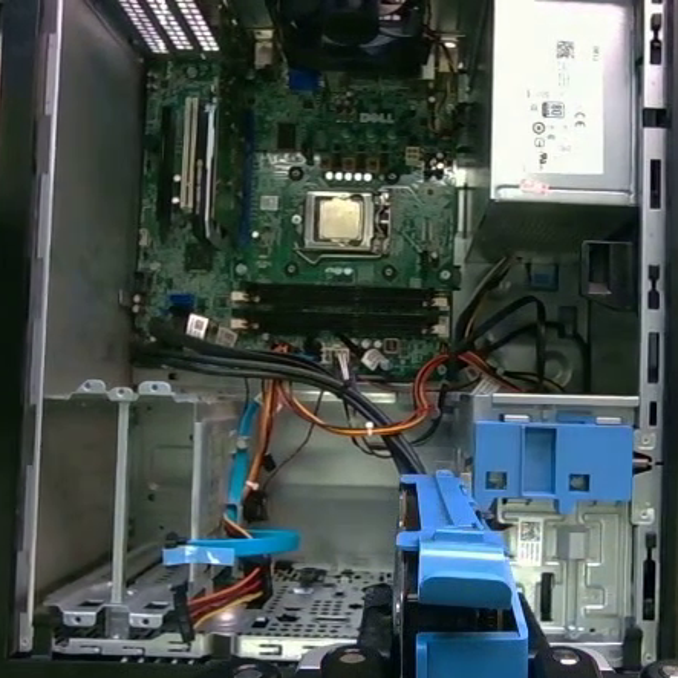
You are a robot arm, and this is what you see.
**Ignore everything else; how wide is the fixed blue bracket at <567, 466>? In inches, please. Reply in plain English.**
For the fixed blue bracket at <567, 466>, the width is 1.5 in.

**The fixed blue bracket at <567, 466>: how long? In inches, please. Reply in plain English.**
Tip to tip, the fixed blue bracket at <567, 466> measures about 3.2 in.

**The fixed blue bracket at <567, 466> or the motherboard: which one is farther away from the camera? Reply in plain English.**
Of the fixed blue bracket at <567, 466> and the motherboard, the one sitting further away is the motherboard.

